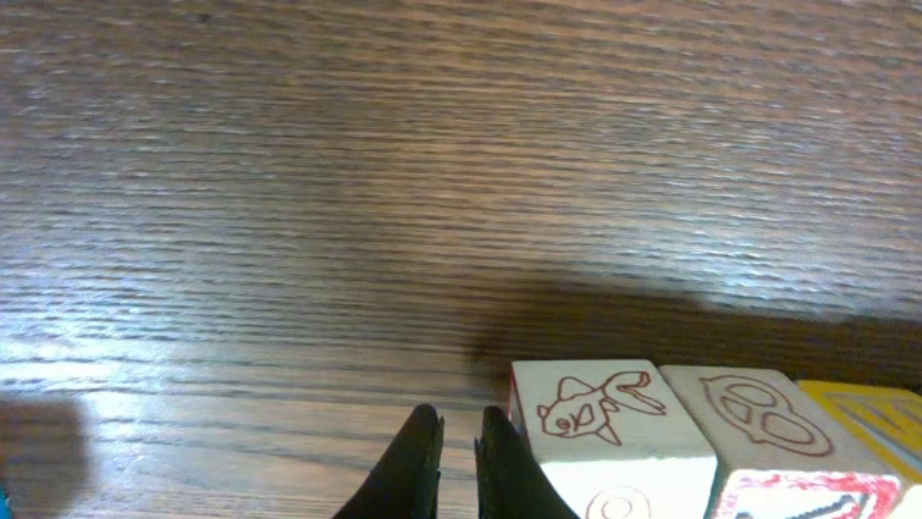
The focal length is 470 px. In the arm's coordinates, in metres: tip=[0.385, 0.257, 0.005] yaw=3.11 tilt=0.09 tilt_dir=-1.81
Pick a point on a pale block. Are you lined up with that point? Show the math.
Pale block: at (623, 451)
Where the gripper would land: (455, 396)
Error right in the picture ≈ 0.028 m
Error up in the picture ≈ 0.009 m (as if seen from straight overhead; perspective puts the point's pixel below the landing spot)
Picture right, in the arm's axes = (cos(yaw), sin(yaw)) = (cos(3.11), sin(3.11)) = (-1.000, 0.032)
Picture up, in the arm's axes = (-sin(yaw), cos(yaw)) = (-0.032, -1.000)
Move = error right * picture right + error up * picture up = 0.028 * (-1.000, 0.032) + 0.009 * (-0.032, -1.000) = (-0.028, -0.008) m
Goal = tip + move = (0.385, 0.257) + (-0.028, -0.008) = (0.357, 0.249) m
Length of the move = sqrt((-0.028)^2 + (-0.008)^2) = 0.029 m
Lined up (within 0.02 m)? 0.029 >= 0.02, so no
